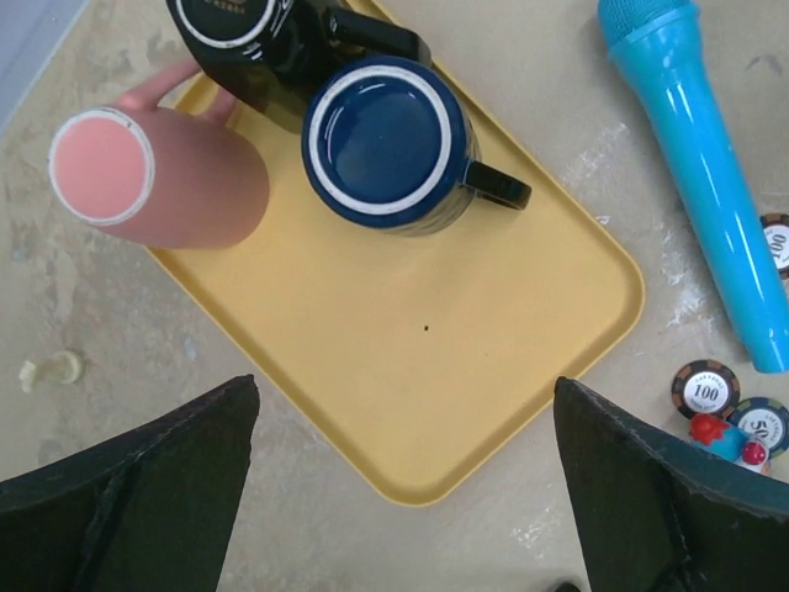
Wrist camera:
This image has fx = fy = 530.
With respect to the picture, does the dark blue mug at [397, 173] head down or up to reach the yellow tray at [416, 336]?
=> Down.
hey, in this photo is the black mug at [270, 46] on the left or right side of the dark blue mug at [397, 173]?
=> Left.
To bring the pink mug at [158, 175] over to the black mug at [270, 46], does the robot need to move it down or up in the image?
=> Up.
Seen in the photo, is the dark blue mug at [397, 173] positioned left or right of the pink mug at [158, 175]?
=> Right.
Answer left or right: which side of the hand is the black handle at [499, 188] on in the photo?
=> Right.
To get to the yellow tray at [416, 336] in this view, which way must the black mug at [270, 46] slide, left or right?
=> Right.
